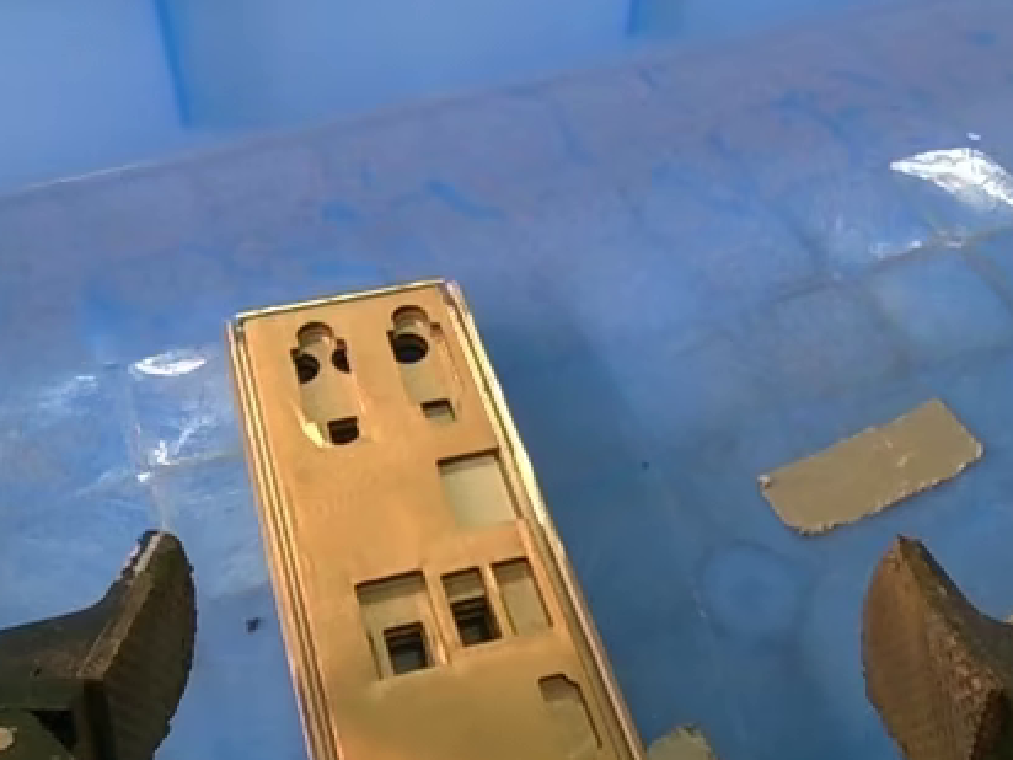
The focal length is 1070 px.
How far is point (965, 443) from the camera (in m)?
0.213
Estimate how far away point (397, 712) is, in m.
0.154
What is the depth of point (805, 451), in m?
0.211
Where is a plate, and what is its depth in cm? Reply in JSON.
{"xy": [451, 653], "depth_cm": 16.0}
